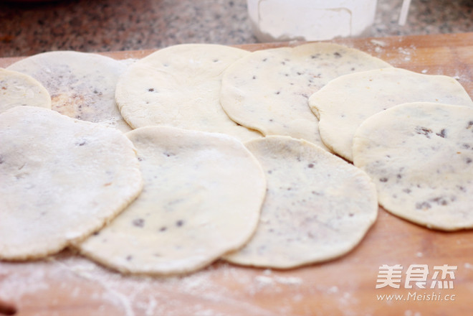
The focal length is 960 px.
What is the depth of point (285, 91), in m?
0.60
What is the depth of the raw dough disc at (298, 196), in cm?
53.0
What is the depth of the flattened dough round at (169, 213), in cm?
52.4
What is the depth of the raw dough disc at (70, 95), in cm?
61.3
